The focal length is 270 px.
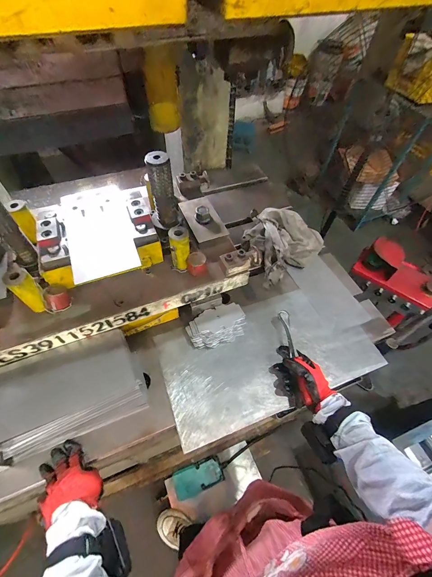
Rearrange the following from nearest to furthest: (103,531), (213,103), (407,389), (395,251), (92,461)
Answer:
(103,531) → (92,461) → (213,103) → (395,251) → (407,389)

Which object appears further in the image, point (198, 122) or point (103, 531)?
point (198, 122)

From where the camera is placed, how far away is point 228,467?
4.004 feet

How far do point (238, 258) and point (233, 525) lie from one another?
0.495 meters

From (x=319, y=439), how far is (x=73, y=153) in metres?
2.033

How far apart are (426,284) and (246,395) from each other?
3.005 ft

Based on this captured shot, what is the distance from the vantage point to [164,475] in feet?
3.704

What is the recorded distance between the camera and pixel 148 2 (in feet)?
0.437

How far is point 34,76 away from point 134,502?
132.9 cm

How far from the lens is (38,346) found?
20.68 inches

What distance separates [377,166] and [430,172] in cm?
82.5

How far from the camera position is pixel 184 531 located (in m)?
0.978

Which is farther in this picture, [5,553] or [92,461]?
[5,553]

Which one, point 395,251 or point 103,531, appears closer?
point 103,531

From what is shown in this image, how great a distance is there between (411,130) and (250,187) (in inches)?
66.26

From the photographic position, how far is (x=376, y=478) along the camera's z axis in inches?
15.46

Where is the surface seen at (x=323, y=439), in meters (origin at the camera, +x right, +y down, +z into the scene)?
(0.197, 0.278, 0.495)

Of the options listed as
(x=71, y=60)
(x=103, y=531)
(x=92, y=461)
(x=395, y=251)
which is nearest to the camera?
(x=71, y=60)

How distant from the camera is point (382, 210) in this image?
232.7cm

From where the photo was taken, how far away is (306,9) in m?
0.159

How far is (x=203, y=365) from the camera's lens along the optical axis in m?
0.625

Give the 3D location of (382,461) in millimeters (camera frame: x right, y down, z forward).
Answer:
(250, 260, 405)

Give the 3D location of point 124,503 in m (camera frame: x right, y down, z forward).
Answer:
(-0.357, 0.837, 1.050)
